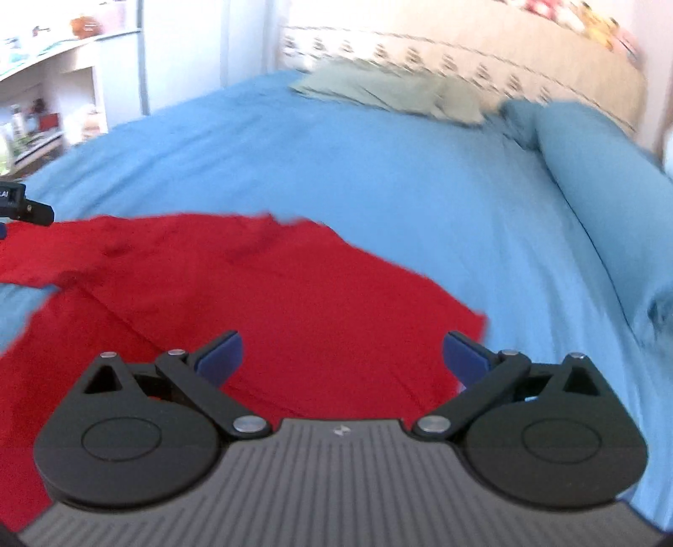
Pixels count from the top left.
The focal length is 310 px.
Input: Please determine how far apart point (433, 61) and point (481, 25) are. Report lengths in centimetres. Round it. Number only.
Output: 28
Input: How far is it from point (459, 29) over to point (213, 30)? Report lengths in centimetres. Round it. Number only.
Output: 103
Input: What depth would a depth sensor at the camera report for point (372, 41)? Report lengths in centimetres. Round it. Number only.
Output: 109
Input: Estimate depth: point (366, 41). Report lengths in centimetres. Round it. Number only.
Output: 110
